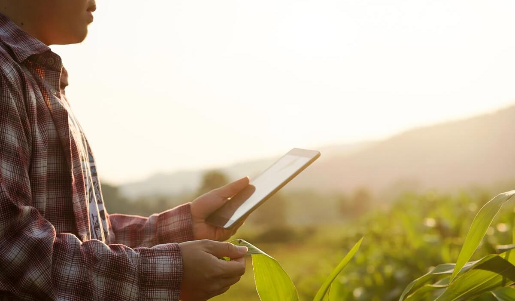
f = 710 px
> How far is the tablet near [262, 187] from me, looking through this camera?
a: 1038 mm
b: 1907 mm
a
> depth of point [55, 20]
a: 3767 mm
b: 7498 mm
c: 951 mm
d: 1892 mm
c
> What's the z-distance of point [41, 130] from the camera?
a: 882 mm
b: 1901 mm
a
